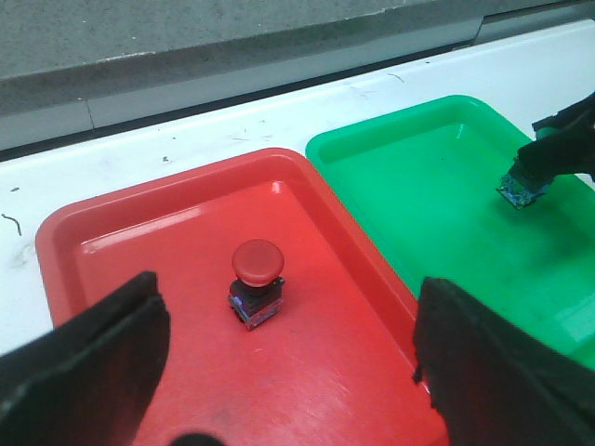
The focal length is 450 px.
point x=244, y=78 depth from viewpoint = 22.1 inches
depth of point x=401, y=23 = 24.1 inches
point x=317, y=238–point x=244, y=78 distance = 9.3 inches
point x=317, y=238 depth from viewpoint = 17.5 inches
relative depth point x=192, y=84 wrt point x=3, y=289 = 5.8 inches
far object point x=222, y=285 vs point x=308, y=104 = point x=308, y=104
line length point x=222, y=285 to point x=3, y=289 = 7.1 inches
